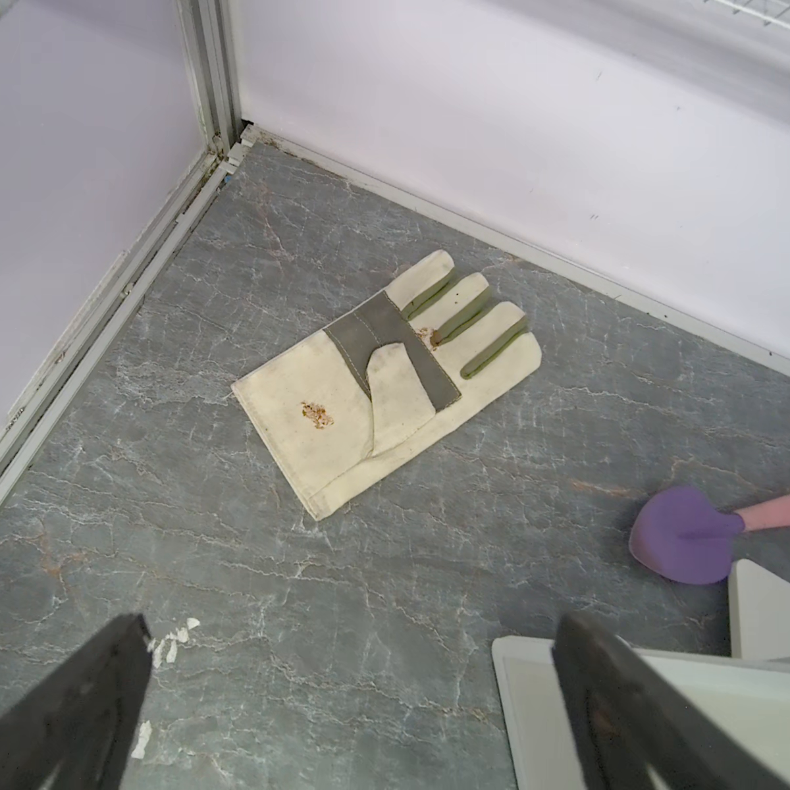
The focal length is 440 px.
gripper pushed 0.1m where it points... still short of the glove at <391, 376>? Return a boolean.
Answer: True
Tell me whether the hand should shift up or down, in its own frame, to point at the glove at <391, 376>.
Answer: Down
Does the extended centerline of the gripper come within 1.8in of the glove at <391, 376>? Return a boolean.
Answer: False
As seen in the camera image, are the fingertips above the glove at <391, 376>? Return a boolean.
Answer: False
